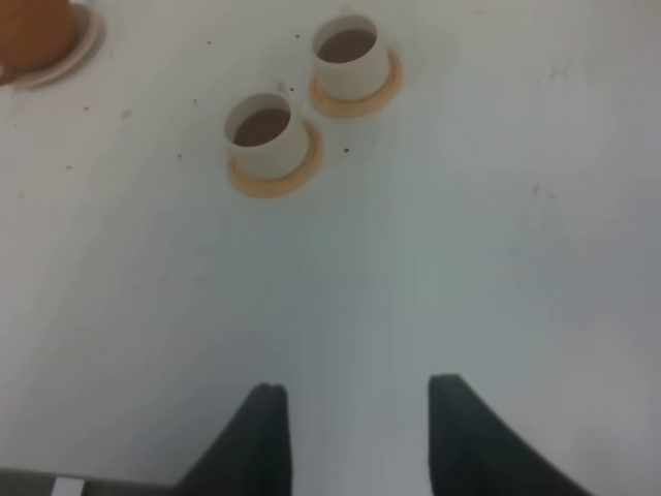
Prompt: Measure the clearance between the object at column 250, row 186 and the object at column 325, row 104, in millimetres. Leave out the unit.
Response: 17

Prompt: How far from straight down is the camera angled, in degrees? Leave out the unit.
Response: 36

